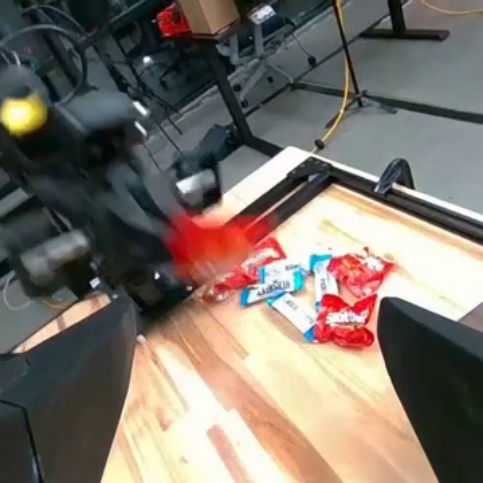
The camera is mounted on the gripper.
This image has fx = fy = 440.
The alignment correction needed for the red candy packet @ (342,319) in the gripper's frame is 0.135 metres to the right and 0.218 metres down.
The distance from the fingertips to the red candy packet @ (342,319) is 0.445 metres.
